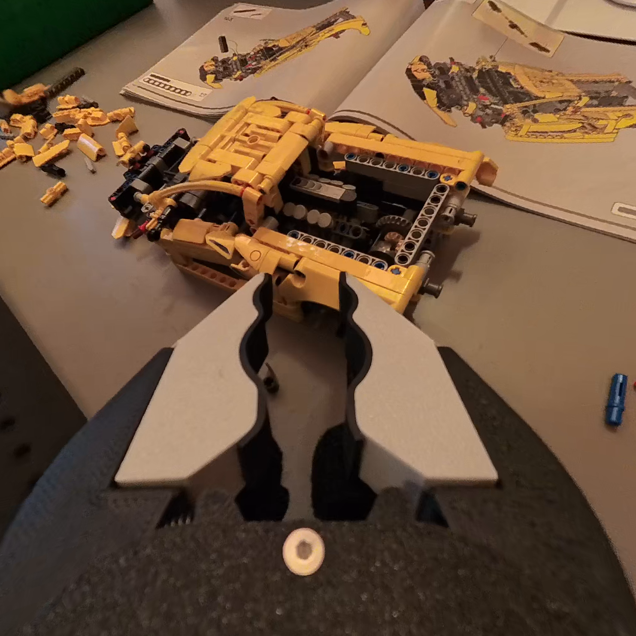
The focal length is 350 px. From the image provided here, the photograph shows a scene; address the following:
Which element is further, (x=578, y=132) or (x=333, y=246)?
(x=578, y=132)

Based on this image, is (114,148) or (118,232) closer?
(118,232)

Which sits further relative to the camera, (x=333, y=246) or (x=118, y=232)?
(x=118, y=232)

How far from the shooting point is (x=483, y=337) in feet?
0.60

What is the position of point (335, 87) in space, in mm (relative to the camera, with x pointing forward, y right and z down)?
(272, 13, -183)

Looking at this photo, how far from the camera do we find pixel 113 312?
22.9 cm

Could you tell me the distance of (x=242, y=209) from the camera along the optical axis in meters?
0.20

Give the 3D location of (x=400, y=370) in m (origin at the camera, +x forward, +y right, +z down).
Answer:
(0.087, 0.021, 0.013)

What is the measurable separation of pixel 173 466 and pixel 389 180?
0.18 metres

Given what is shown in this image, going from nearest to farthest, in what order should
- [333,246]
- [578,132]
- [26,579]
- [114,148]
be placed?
[26,579], [333,246], [578,132], [114,148]

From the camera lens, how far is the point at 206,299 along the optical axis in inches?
8.76

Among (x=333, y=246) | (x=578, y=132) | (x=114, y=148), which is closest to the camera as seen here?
(x=333, y=246)

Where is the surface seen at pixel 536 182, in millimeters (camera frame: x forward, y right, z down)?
(223, 139, -87)

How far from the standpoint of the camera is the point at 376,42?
29.0cm

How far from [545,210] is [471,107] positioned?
96 mm

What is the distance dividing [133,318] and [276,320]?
3.85 inches

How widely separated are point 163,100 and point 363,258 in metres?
0.31

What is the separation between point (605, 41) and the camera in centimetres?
28.0

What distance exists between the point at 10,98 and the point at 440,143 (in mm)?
481

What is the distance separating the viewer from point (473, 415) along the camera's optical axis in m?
0.08

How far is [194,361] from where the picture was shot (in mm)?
89

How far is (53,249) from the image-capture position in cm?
26.8

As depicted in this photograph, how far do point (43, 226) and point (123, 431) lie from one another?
0.30 meters
